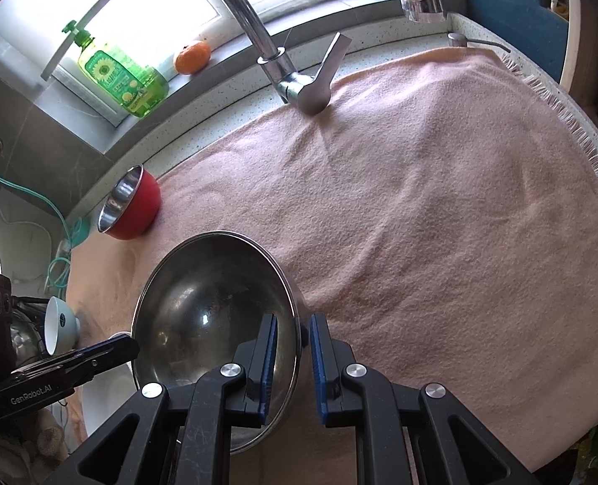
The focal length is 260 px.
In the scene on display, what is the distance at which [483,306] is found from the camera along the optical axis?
14.2 cm

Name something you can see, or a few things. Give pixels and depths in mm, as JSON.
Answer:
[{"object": "orange fruit", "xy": [193, 57], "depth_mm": 342}, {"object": "tap", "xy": [296, 76], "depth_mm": 256}, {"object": "green soap bottle", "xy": [120, 76], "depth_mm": 309}]

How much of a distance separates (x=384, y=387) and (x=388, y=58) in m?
0.446

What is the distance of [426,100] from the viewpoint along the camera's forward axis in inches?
8.41

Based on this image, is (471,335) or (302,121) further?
(302,121)

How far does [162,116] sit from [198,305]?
1.428 ft

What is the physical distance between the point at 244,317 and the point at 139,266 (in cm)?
21.7

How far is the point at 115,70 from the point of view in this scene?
0.964 feet

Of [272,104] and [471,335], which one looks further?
[272,104]

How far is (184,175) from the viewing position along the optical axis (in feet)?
1.089

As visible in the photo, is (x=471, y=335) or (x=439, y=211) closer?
(x=471, y=335)

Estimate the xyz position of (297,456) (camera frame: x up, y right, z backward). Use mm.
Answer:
(-163, 0, -148)

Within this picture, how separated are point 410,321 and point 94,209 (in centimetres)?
77.6

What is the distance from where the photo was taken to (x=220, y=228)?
258 mm

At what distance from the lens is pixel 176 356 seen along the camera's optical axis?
0.167 metres

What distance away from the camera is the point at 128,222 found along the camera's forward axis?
0.276m

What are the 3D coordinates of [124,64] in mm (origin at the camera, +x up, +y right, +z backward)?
(321, -303, -295)

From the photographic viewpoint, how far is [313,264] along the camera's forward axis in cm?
20.3
